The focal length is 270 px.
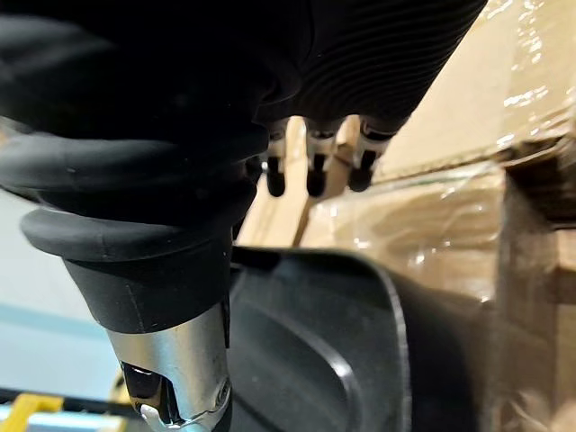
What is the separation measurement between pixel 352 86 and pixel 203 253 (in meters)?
0.063

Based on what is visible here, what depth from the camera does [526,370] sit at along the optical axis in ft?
0.393

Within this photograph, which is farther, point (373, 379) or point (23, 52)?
point (373, 379)

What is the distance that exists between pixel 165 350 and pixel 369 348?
10.3 cm

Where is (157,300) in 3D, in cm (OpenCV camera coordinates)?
(-3.0, 1.8, 6.6)

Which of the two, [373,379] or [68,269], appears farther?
[373,379]

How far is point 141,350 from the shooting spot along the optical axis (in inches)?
2.88

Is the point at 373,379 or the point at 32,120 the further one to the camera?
the point at 373,379

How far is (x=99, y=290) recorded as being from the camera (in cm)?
6.1

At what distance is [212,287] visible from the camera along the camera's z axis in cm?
7.2

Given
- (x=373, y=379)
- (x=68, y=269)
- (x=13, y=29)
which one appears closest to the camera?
(x=13, y=29)

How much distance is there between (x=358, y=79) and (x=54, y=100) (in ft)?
0.230

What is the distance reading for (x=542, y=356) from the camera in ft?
0.417

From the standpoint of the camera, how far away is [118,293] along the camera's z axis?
0.063 m

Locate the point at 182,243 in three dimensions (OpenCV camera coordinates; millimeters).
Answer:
(-20, 3, 56)

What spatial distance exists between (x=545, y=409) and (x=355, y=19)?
0.592 ft

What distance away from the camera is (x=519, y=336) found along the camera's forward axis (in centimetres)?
12.1

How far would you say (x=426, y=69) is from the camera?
0.079 meters

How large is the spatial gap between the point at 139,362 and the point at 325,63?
0.094 m

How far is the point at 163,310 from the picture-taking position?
0.223 ft

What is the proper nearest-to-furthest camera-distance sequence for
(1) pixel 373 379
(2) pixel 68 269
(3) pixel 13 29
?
(3) pixel 13 29, (2) pixel 68 269, (1) pixel 373 379

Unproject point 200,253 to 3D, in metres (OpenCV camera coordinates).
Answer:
(-0.019, 0.006, 0.064)
